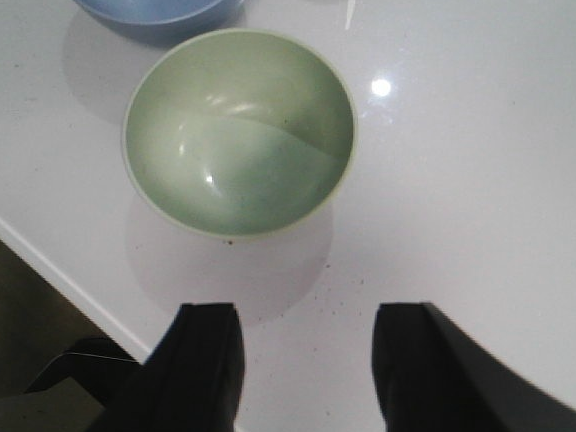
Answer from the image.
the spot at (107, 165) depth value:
34 cm.
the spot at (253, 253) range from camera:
32 cm.
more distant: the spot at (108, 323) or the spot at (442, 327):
The spot at (108, 323).
